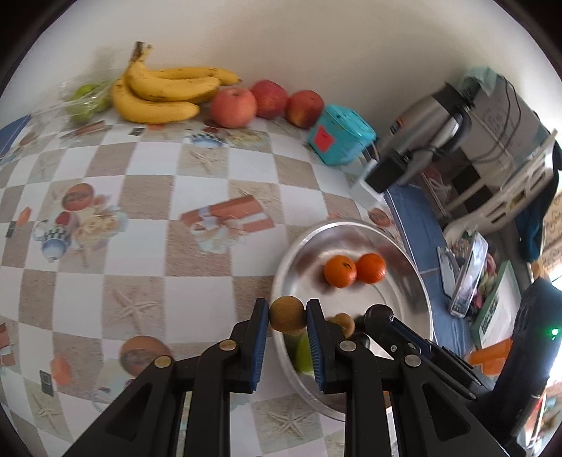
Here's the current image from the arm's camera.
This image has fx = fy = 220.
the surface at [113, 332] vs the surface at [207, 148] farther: surface at [207, 148]
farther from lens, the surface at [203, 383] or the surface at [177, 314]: surface at [177, 314]
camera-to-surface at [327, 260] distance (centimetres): 25.9
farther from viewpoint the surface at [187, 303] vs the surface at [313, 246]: surface at [313, 246]
